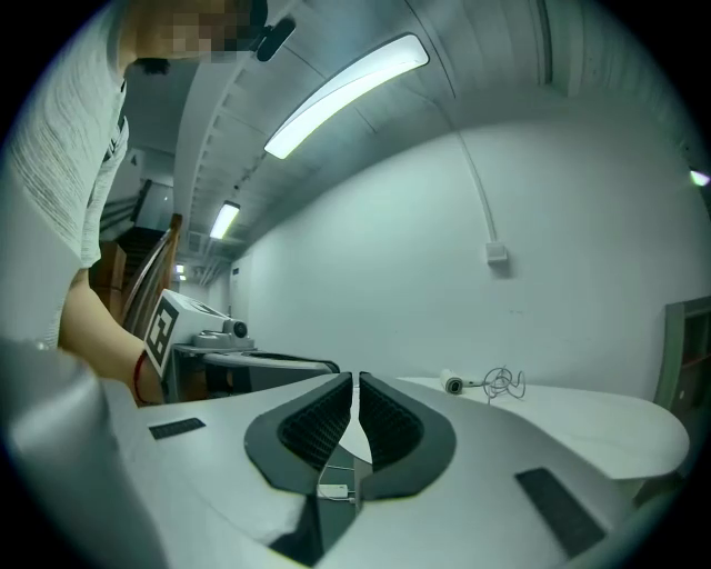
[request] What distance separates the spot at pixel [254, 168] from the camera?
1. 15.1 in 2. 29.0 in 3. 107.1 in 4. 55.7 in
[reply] 4
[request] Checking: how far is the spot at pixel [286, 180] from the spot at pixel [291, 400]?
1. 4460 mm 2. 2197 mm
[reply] 2
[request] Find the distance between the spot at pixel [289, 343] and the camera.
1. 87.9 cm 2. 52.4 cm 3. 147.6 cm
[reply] 3
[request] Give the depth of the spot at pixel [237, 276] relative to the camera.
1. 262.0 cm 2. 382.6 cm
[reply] 1
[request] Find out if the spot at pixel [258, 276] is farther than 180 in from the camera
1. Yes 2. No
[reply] 2
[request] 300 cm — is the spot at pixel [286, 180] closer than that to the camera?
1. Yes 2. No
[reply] 1
